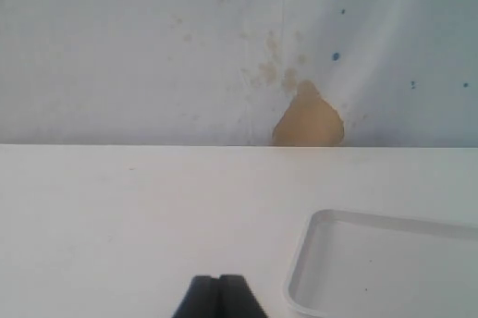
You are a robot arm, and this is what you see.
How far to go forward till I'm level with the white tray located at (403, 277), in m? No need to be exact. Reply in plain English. Measured along the approach axis, the fingertips are short of the white tray located at (403, 277) by 0.26 metres.
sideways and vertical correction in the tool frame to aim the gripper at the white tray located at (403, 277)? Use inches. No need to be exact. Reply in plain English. The sideways and vertical offset from the gripper's axis to the white tray located at (403, 277) is 7 inches to the right and 6 inches down.
